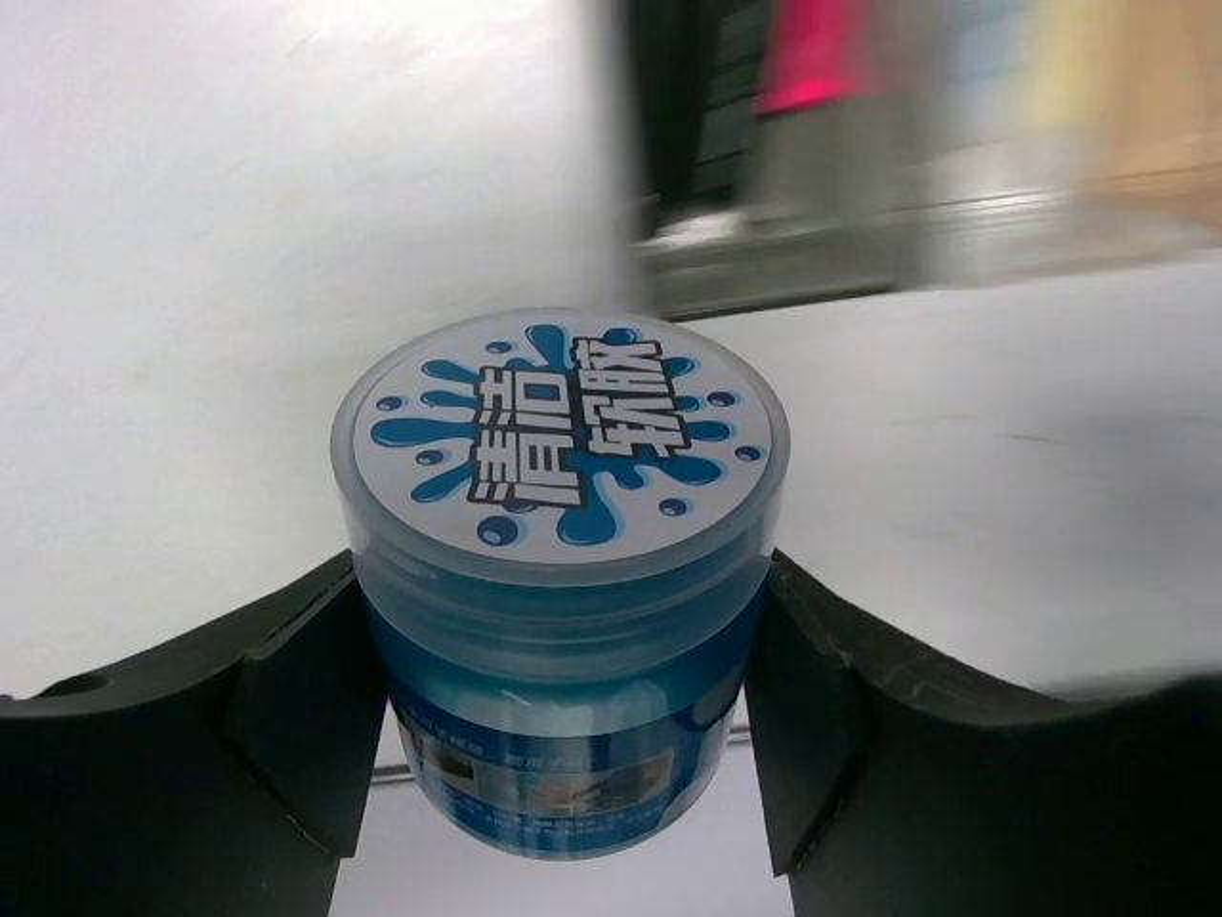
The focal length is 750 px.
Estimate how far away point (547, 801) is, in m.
0.113
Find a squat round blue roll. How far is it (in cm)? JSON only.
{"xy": [558, 574], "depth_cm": 8.6}
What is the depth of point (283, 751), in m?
0.090
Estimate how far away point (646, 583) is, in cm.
8.9
